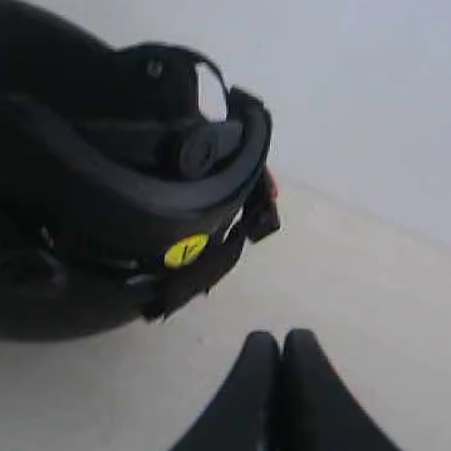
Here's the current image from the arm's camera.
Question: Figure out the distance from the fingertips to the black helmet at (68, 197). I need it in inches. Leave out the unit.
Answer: 6.8

